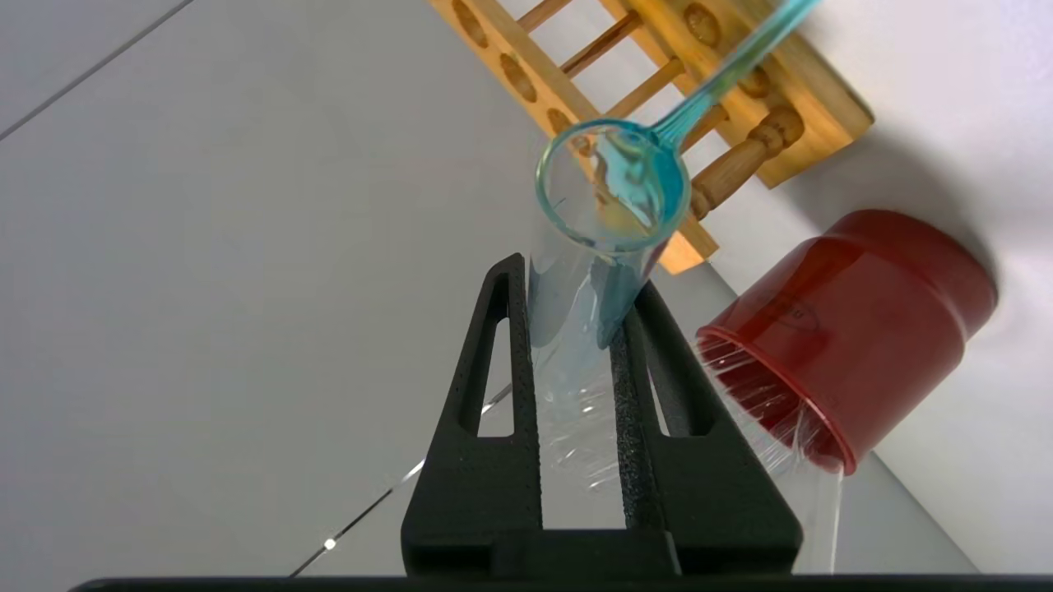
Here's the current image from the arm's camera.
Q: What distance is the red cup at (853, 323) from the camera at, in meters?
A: 0.20 meters
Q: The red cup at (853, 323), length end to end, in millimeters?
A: 112 millimeters
